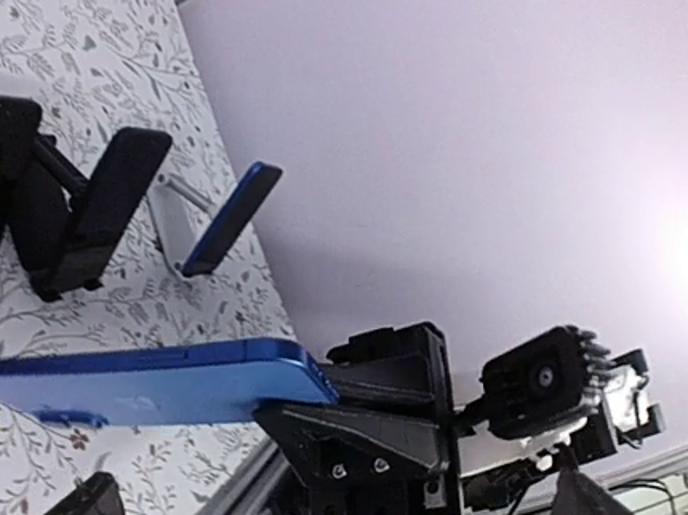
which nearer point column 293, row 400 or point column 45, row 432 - point column 293, row 400
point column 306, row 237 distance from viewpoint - 84.8 centimetres
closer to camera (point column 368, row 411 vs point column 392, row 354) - point column 368, row 411
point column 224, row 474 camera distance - 53.4 centimetres
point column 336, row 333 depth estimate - 85.5 centimetres
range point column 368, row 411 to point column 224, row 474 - 39.7 centimetres
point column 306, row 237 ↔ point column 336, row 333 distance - 15.8 centimetres
